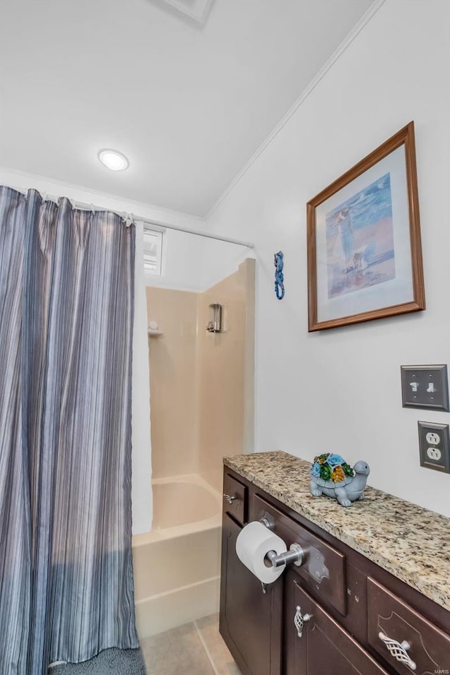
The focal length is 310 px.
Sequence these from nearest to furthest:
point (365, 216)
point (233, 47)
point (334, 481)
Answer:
point (334, 481) → point (365, 216) → point (233, 47)

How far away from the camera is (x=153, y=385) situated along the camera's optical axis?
2.50m

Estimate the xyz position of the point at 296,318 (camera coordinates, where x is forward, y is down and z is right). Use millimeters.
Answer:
(1506, -91, 348)

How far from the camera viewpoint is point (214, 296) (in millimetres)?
2402

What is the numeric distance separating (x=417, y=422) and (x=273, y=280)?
1012mm

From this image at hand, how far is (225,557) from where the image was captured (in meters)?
1.33

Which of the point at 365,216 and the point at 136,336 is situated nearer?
the point at 365,216

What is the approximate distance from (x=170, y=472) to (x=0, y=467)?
1489mm

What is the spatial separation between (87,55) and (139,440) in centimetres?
176

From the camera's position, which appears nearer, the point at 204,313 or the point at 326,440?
the point at 326,440

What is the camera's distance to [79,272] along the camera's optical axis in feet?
4.71

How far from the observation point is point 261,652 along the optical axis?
3.46 feet

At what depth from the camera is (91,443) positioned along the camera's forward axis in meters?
1.37

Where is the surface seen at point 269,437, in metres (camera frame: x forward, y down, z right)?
(1.64, 0.53, 0.24)

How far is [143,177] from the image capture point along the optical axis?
2.20 m

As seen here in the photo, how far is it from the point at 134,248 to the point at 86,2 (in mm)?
922

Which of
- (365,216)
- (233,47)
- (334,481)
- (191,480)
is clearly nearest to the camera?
(334,481)

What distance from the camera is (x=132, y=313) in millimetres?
1507

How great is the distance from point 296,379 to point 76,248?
47.5 inches

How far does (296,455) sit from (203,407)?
3.92ft

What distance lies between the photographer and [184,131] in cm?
180

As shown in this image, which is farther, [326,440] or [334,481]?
[326,440]

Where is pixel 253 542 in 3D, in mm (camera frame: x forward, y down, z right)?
(934, 618, 87)
